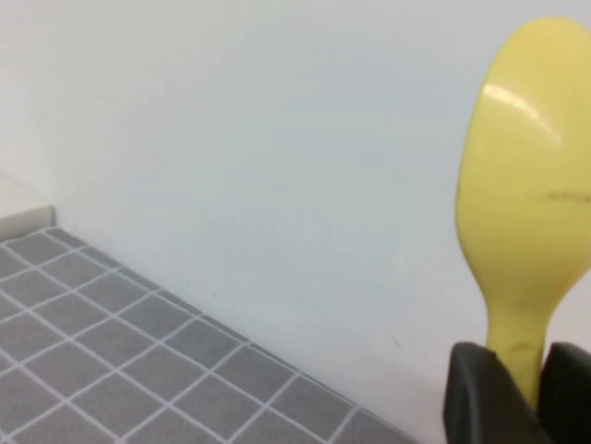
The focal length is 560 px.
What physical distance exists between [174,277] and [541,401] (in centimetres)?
39.6

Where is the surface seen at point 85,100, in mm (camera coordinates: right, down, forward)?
(-178, -115, 483)

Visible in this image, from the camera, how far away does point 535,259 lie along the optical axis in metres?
0.11

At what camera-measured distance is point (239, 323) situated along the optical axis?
45.2 centimetres

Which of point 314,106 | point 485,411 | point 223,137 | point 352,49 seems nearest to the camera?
point 485,411

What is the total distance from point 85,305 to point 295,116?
0.765 feet

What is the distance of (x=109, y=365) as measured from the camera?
1.301 ft

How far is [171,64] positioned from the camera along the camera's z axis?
1.372 ft

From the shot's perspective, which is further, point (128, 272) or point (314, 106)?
point (128, 272)

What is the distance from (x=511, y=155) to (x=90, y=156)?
454 mm

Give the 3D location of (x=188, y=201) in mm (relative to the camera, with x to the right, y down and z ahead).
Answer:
(-84, -27, 448)

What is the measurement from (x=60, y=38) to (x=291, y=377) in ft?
1.12

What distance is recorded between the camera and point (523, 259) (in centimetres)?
10.9

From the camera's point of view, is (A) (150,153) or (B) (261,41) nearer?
(B) (261,41)

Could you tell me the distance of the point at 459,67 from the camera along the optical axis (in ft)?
1.00

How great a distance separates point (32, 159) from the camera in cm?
55.2

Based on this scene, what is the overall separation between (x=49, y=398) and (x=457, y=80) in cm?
31.3

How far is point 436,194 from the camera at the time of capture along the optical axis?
1.086 feet

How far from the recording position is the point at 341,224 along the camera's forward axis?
0.37 metres

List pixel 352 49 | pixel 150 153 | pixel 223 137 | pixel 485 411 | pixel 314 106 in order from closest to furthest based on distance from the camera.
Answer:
pixel 485 411 < pixel 352 49 < pixel 314 106 < pixel 223 137 < pixel 150 153

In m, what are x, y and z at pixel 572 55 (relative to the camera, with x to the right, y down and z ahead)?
(0.054, -0.035, 0.109)

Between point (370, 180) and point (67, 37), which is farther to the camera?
point (67, 37)

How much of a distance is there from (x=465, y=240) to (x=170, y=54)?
1.161 feet
